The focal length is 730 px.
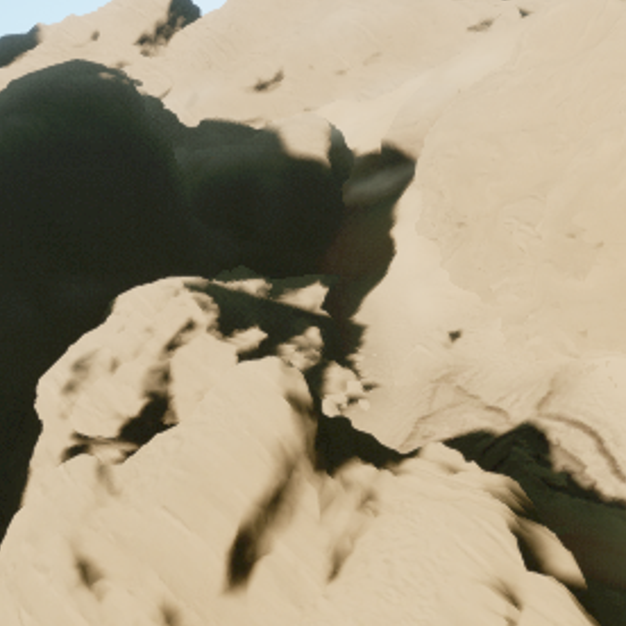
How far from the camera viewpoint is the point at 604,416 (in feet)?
118

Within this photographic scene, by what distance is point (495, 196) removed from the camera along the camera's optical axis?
4718 cm

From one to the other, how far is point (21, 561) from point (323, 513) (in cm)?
1031

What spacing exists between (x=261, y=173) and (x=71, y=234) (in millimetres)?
19993

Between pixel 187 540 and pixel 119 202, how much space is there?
37.5m

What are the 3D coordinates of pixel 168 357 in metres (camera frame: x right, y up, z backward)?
(-8.72, -2.29, -44.63)

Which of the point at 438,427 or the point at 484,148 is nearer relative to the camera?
the point at 438,427

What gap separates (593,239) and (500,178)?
1050 centimetres

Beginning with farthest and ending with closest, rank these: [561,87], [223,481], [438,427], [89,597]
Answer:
[561,87], [438,427], [223,481], [89,597]

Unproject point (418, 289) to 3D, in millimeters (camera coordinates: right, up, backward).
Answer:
(7929, 2238, -55875)

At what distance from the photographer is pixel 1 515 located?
146ft

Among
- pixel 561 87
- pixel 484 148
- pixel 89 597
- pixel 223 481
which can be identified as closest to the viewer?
pixel 89 597

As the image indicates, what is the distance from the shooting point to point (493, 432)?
38.6 metres

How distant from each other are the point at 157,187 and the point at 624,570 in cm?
4386

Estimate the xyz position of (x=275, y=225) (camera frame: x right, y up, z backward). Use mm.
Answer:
(-3511, 8424, -66330)

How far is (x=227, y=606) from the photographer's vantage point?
78.8 feet

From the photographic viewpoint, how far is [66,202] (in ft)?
185

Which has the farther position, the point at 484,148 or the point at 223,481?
the point at 484,148

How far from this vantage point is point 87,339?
45.1 m

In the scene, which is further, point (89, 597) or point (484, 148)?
point (484, 148)

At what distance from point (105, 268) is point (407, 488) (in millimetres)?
35472

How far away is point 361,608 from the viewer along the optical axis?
2319 cm

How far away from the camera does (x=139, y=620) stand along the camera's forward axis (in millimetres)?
23199
